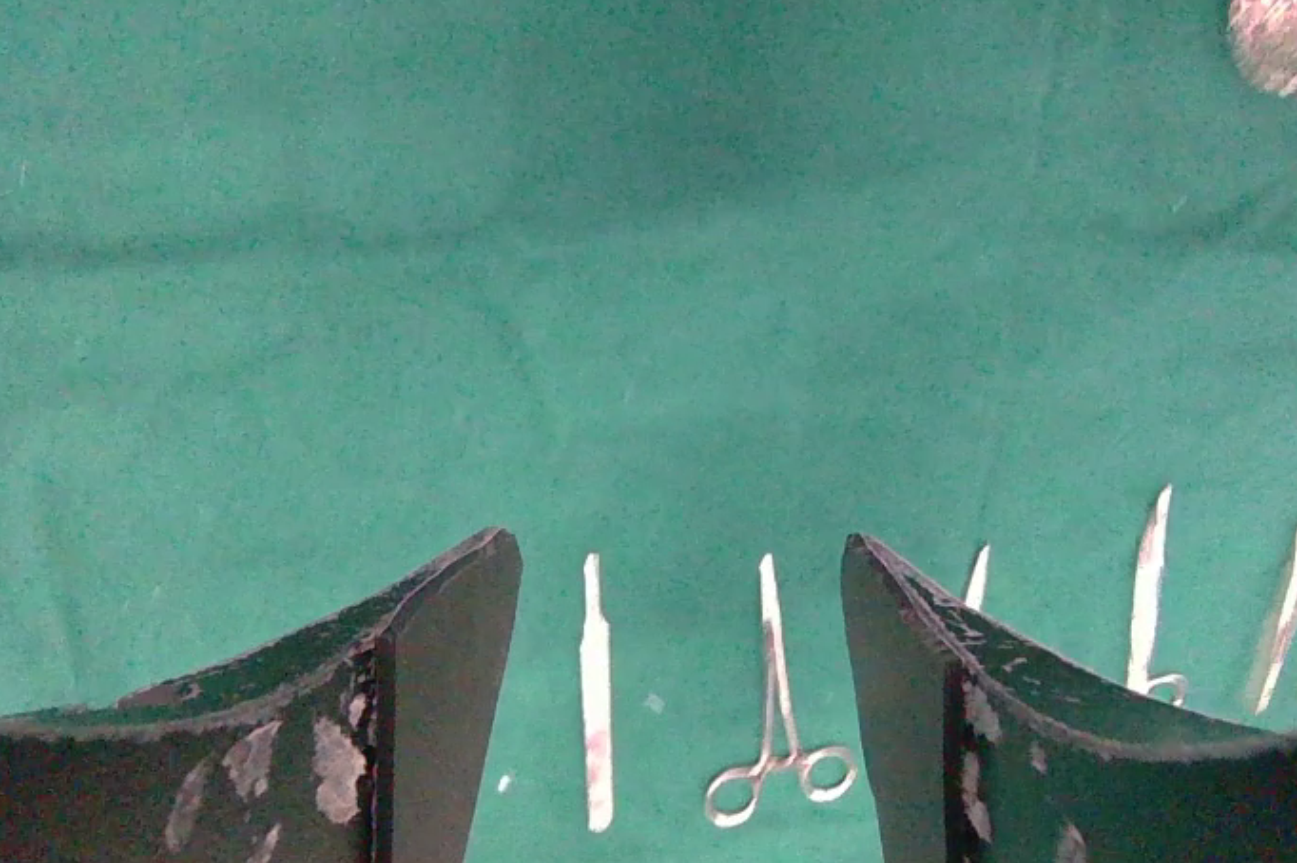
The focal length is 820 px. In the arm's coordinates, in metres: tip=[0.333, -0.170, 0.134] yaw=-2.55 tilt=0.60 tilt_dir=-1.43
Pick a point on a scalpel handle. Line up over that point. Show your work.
Scalpel handle: at (596, 692)
Where the gripper would land: (583, 376)
Offset right in the image ≈ 0.000 m
Offset up in the image ≈ -0.123 m
Image right, in the arm's axes = (cos(yaw), sin(yaw)) = (cos(-2.55), sin(-2.55)) = (-0.830, -0.558)
Image up, in the arm's axes = (-sin(yaw), cos(yaw)) = (0.558, -0.830)
Move = offset right · image right + offset up · image up = 0.000 · (-0.830, -0.558) + (-0.123) · (0.558, -0.830) = (-0.069, 0.102) m
Target = tip + move = (0.333, -0.170) + (-0.069, 0.102) = (0.264, -0.068) m
Distance to move = √((-0.069)² + 0.102²) = 0.123 m
Already lined up (within 0.02 m)? 0.123 ≥ 0.02, so no
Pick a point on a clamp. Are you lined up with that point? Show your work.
Clamp: at (778, 721)
Where the gripper would land: (583, 376)
Offset right in the image ≈ 0.074 m
Offset up in the image ≈ -0.151 m
Image right, in the arm's axes = (cos(yaw), sin(yaw)) = (cos(-2.55), sin(-2.55)) = (-0.830, -0.558)
Image up, in the arm's axes = (-sin(yaw), cos(yaw)) = (0.558, -0.830)
Move = offset right · image right + offset up · image up = 0.074 · (-0.830, -0.558) + (-0.151) · (0.558, -0.830) = (-0.146, 0.084) m
Target = tip + move = (0.333, -0.170) + (-0.146, 0.084) = (0.187, -0.086) m
Distance to move = √((-0.146)² + 0.084²) = 0.168 m
Lined up (within 0.02 m)? 0.168 ≥ 0.02, so no
